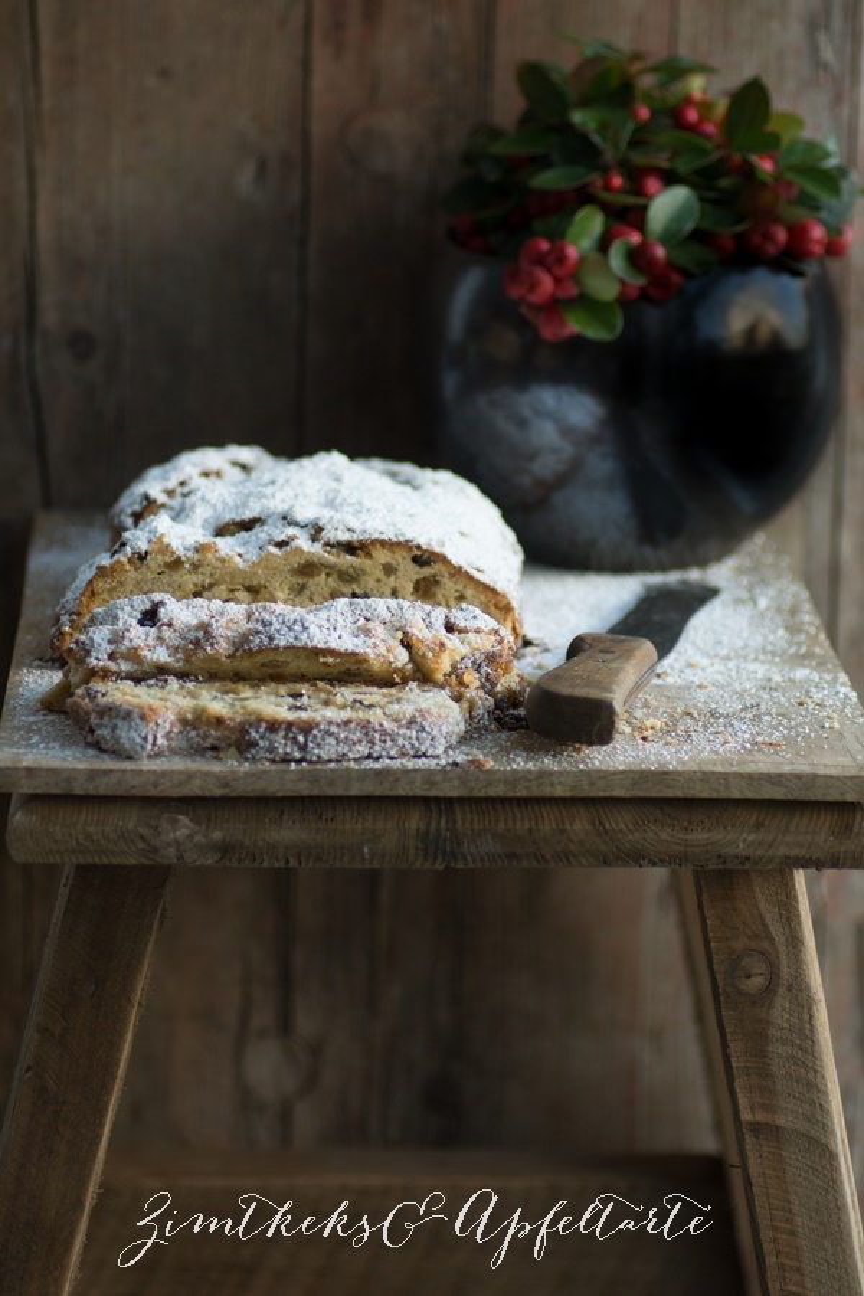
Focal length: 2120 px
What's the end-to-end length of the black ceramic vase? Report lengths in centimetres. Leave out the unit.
15.4
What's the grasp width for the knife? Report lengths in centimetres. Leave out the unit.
2.5
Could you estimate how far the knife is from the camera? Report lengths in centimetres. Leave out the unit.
68.2
